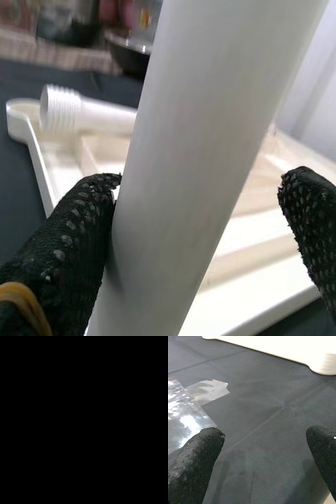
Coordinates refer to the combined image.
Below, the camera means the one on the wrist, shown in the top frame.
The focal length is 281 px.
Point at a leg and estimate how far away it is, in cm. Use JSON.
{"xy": [217, 104], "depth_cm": 6.2}
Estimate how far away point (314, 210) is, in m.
0.08
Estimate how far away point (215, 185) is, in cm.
6.9
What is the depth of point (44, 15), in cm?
88.8
